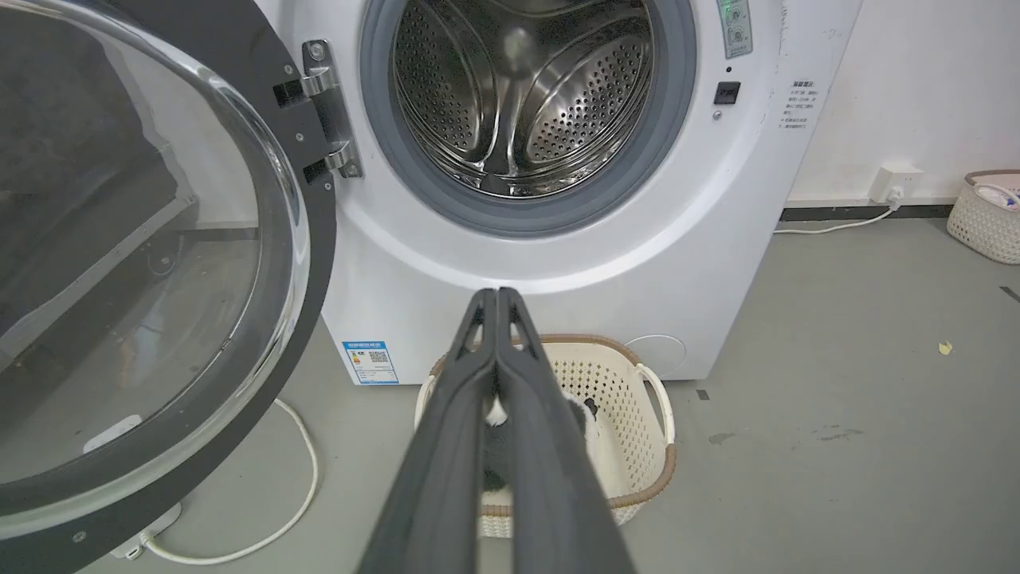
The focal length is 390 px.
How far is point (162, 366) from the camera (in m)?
0.310
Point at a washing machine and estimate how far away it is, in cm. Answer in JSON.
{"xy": [271, 208], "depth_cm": 32.5}
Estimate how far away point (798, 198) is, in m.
1.006
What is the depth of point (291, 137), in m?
0.343
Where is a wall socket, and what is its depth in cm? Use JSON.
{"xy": [897, 176], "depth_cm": 94.0}
